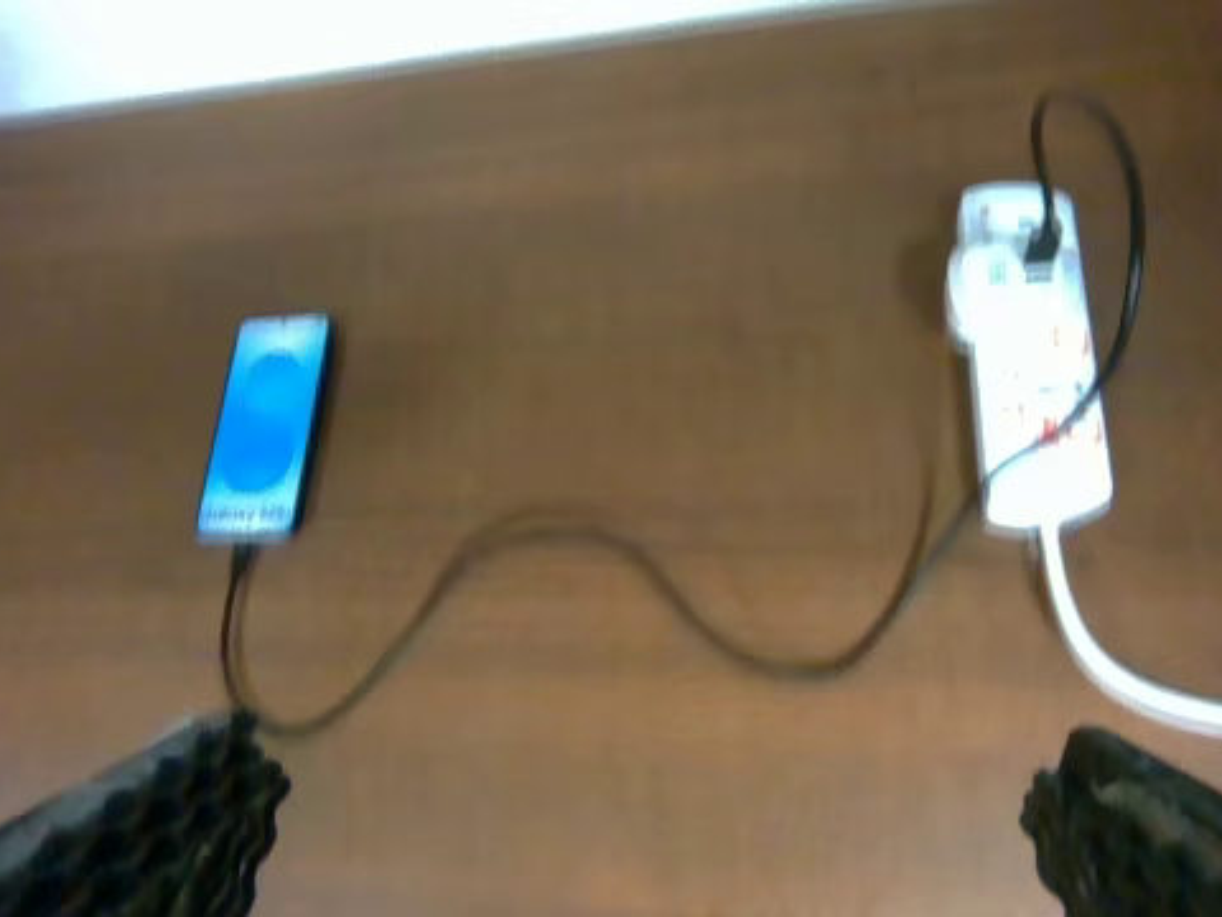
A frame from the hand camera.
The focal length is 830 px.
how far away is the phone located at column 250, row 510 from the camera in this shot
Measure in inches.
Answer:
It's about 21.3in away.
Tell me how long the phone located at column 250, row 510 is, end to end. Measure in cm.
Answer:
About 16.5cm.
